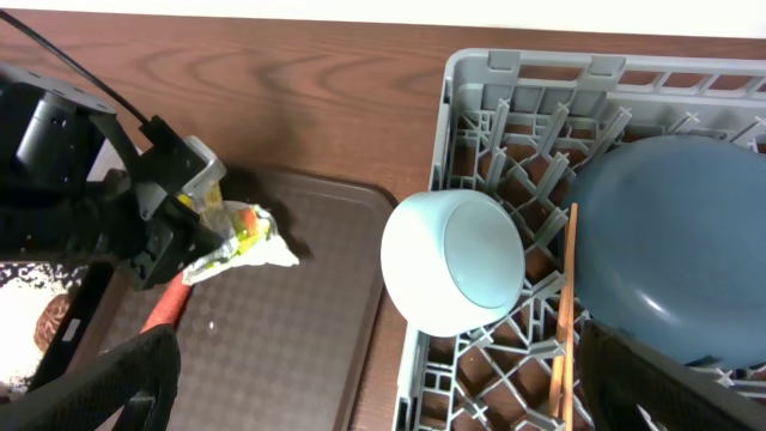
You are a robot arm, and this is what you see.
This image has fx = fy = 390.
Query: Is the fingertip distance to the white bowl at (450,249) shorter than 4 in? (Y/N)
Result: N
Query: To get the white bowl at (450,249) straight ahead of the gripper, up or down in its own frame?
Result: down
